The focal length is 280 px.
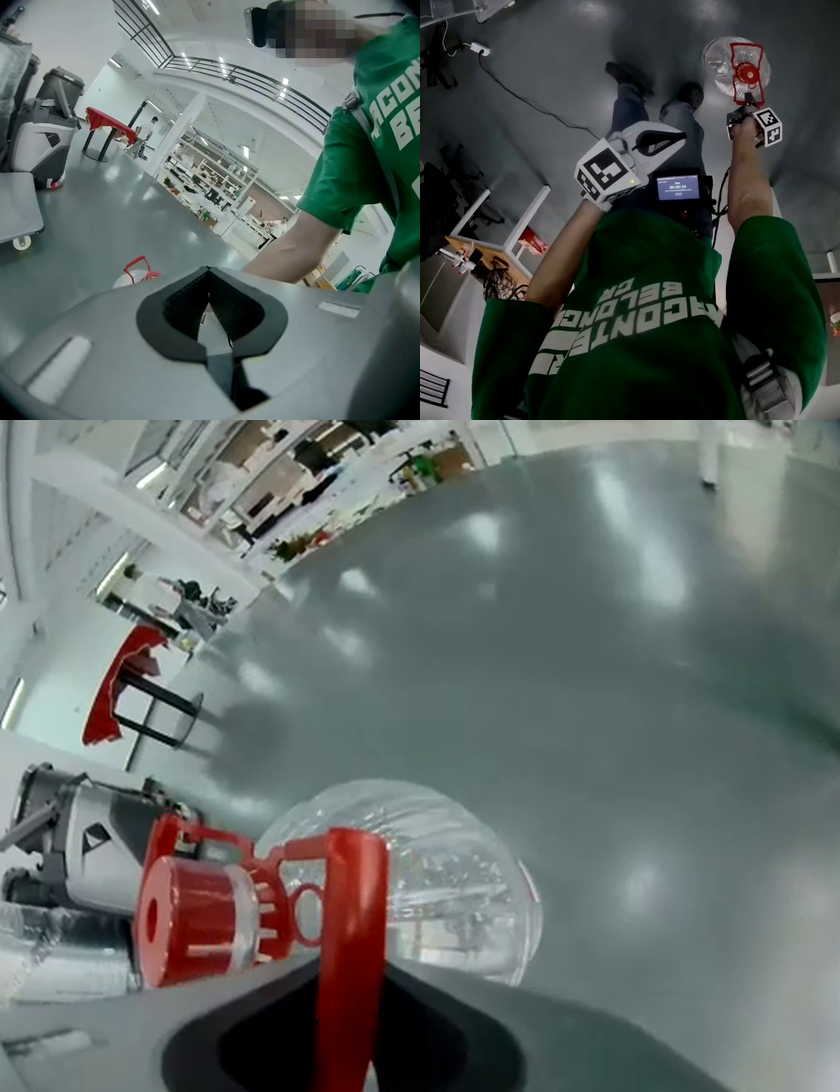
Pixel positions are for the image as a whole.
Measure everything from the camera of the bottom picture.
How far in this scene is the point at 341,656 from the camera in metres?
1.069

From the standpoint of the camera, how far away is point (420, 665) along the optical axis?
832 mm

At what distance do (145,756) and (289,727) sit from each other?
12.046 ft

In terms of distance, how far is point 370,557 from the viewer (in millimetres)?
1379

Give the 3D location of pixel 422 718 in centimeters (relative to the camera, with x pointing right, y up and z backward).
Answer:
(0.8, 9.8, -74.4)

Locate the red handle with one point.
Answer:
(350, 951)

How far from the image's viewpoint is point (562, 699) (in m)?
0.595

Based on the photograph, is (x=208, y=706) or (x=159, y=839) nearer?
(x=159, y=839)

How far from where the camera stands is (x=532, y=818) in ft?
1.712

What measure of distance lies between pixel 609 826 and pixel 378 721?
0.609m

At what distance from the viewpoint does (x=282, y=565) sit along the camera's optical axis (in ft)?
7.550

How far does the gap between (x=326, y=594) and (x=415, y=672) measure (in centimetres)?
100.4

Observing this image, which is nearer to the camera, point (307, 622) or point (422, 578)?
point (422, 578)

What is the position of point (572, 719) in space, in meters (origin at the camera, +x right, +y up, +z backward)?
(0.304, 0.078, -0.568)

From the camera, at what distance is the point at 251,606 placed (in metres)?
2.301

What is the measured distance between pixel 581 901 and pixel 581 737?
294 millimetres

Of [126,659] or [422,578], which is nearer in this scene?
[422,578]

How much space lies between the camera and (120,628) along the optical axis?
3.218 m
